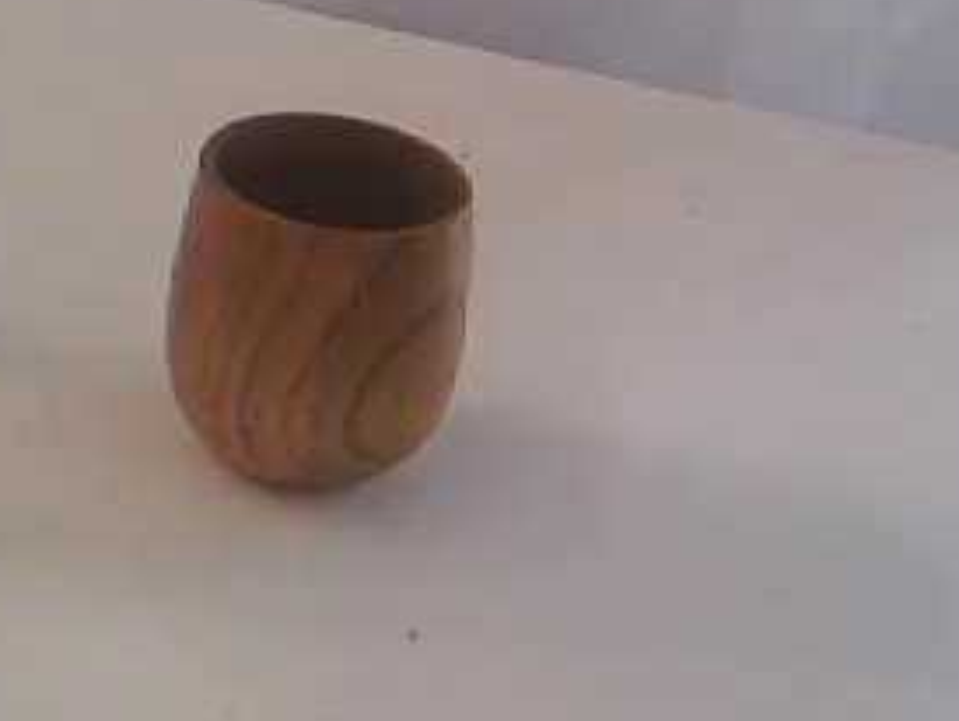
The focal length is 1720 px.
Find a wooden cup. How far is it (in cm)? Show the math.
Pixel: (316, 337)
Edge pixels: (302, 489), (336, 116)
Apparent size = √((336 − 302)² + (489 − 116)²) = 375 px
Actual size ≈ 9.5 cm
Depth = focal length × actual size / apparent size = 1720 × 9.5 / 375 = 43.6 cm
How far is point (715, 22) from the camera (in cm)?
72.9
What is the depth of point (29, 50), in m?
0.673
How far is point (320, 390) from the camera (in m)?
0.409
